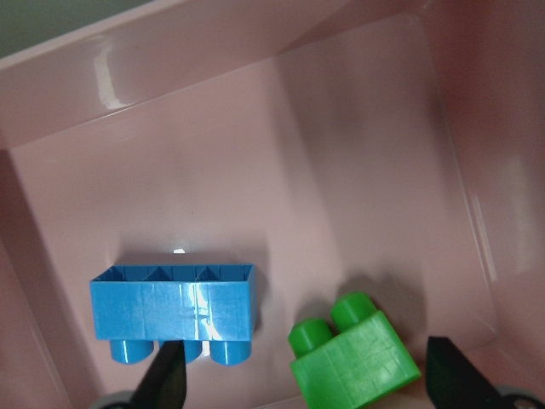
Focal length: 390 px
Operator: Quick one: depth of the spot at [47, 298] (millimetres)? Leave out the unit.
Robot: 267
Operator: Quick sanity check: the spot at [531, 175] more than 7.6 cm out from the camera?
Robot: Yes
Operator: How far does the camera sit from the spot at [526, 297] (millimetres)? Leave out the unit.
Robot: 217
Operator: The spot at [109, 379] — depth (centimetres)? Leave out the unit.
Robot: 27.4
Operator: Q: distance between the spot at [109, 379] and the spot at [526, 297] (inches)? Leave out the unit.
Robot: 10.7
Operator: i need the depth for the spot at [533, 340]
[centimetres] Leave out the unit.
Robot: 22.3
